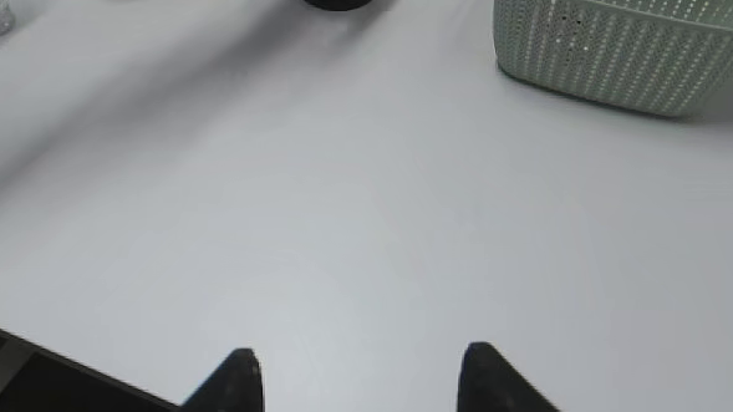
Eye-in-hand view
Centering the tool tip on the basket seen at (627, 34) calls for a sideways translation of 7.4 in to the right.
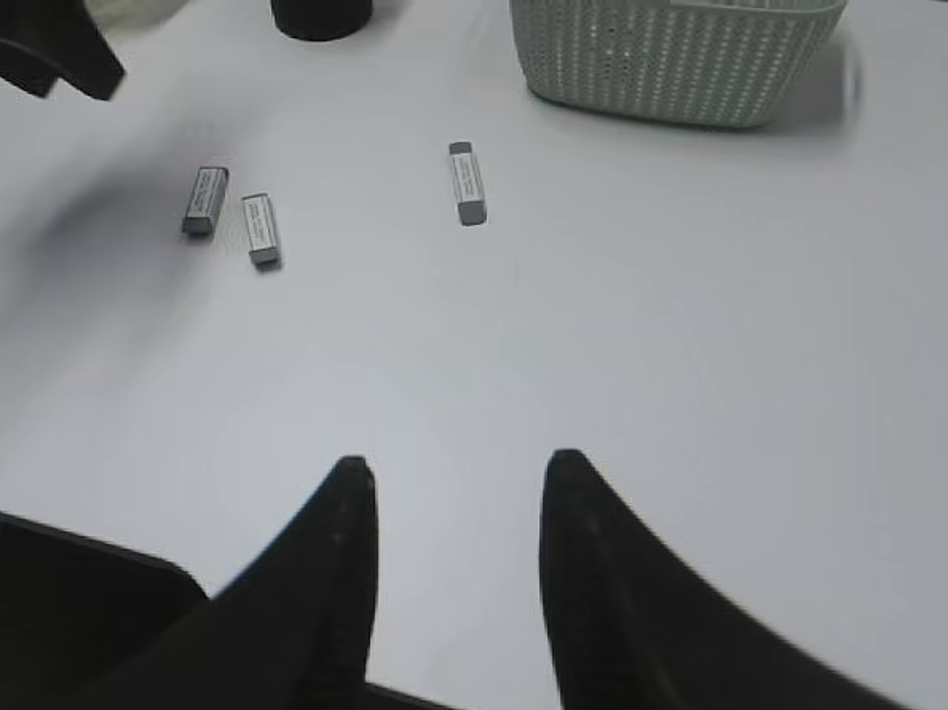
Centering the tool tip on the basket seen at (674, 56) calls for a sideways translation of 5.1 in to the right.
